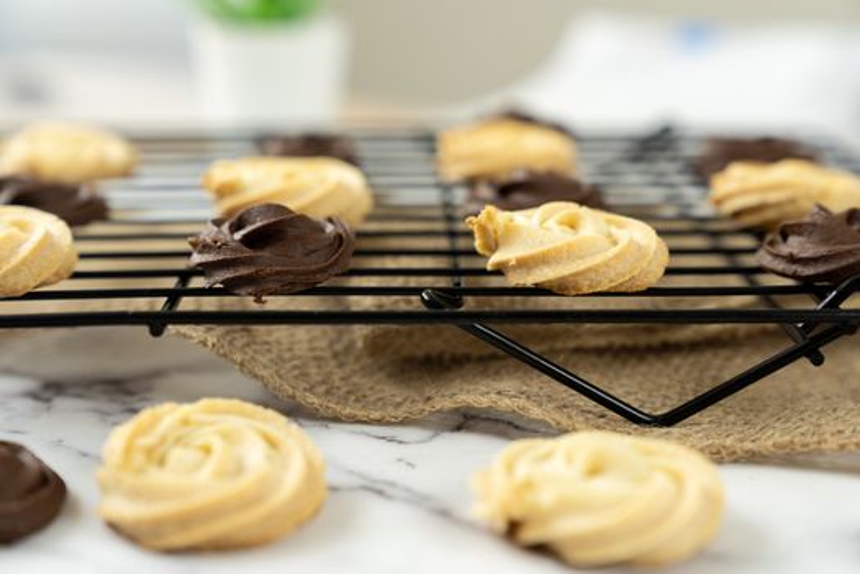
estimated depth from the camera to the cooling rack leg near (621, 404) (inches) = 18.8
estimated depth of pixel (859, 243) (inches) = 20.0
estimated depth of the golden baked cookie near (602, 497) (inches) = 16.7
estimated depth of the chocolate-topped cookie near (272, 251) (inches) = 19.7
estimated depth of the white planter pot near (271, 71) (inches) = 35.8
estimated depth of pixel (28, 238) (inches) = 20.0
